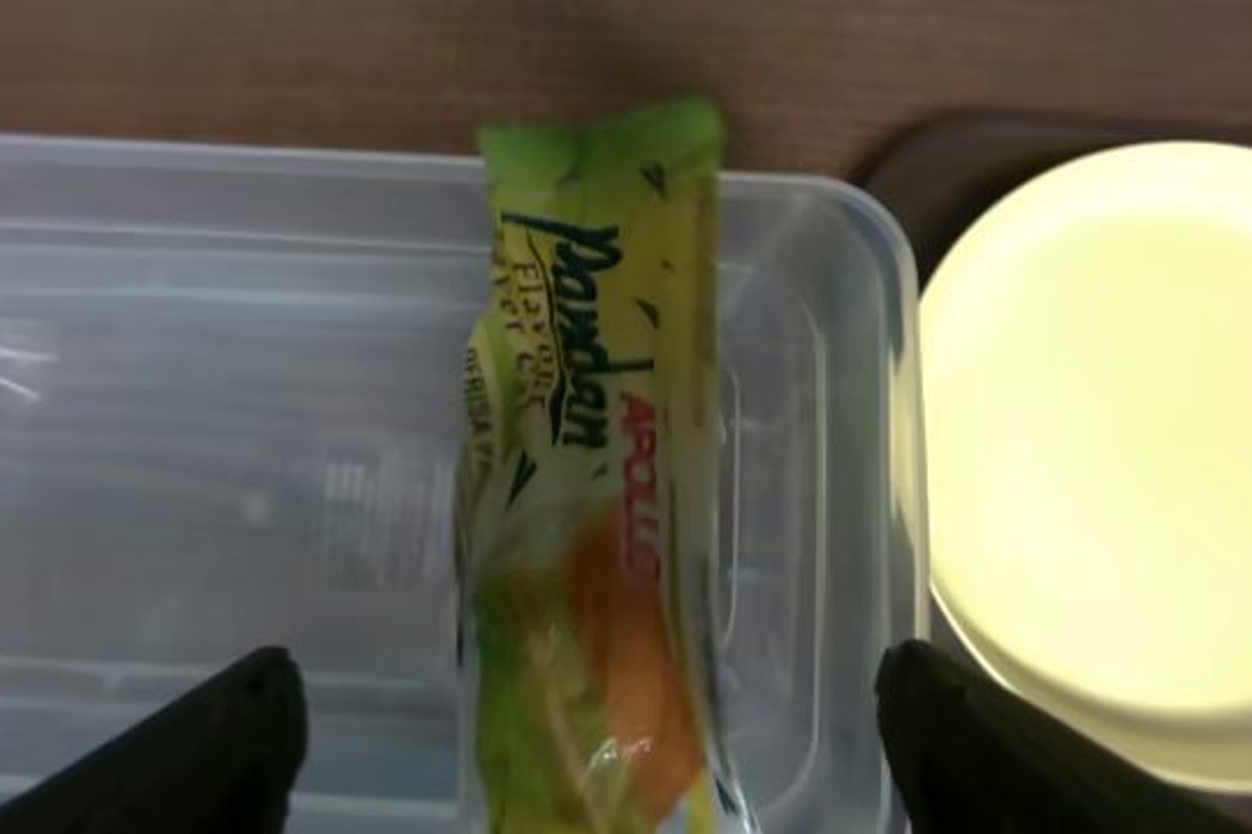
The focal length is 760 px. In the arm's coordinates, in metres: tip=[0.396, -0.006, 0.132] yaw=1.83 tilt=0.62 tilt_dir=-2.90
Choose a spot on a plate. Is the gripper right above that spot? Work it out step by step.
Plate: pixel (1123, 300)
Going straight down, the gripper lands at: (577, 602)
Offset right in the image ≈ 0.171 m
Offset up in the image ≈ 0.095 m
Image right, in the arm's axes = (cos(yaw), sin(yaw)) = (cos(1.83), sin(1.83)) = (-0.256, 0.967)
Image up, in the arm's axes = (-sin(yaw), cos(yaw)) = (-0.967, -0.256)
Move = offset right · image right + offset up · image up = 0.171 · (-0.256, 0.967) + 0.095 · (-0.967, -0.256) = (-0.136, 0.141) m
Target = tip + move = (0.396, -0.006) + (-0.136, 0.141) = (0.260, 0.135) m
Length of the move = √((-0.136)² + 0.141²) = 0.196 m
Lined up (within 0.02 m)? 0.196 ≥ 0.02, so no
